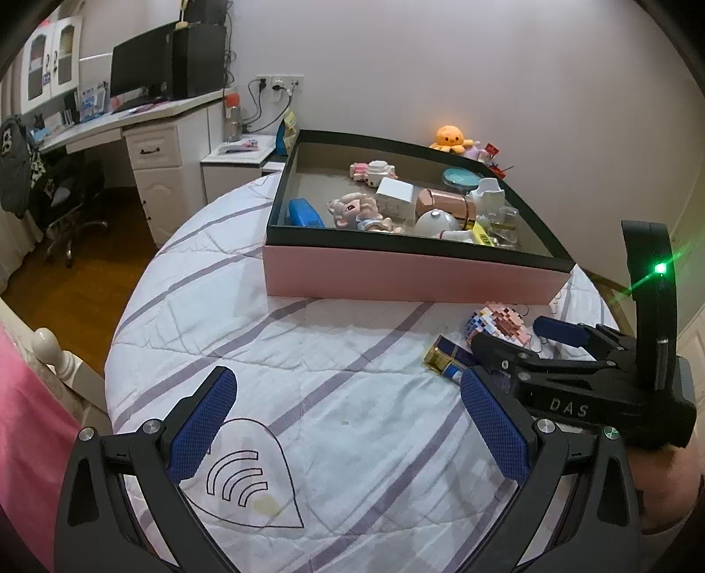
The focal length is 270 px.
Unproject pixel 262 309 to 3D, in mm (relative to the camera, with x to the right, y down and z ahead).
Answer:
(-57, 13, 179)

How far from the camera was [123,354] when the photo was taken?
0.438 feet

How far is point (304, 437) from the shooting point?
0.413ft

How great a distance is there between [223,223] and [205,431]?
0.688 feet

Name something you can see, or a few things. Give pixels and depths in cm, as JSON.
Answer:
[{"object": "desk", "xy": [146, 128], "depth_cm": 70.1}, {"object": "pink box", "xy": [410, 276], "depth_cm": 18.6}]

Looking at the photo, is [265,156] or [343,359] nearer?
[343,359]

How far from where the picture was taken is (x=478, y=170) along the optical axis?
35.0 centimetres

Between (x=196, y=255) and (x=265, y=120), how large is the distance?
132.5 centimetres

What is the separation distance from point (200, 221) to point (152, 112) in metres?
0.941

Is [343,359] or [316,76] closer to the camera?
[343,359]

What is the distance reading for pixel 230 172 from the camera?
102.4 centimetres

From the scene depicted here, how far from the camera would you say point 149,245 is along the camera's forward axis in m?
1.188

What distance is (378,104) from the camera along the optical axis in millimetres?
1098

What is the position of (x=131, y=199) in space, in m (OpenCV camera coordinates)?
(-1.586, -0.667, 1.458)

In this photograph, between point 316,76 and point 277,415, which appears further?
point 316,76

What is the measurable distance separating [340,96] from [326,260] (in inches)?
51.07

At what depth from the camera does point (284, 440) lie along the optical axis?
0.402 feet

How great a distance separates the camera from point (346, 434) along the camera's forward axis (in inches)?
5.13
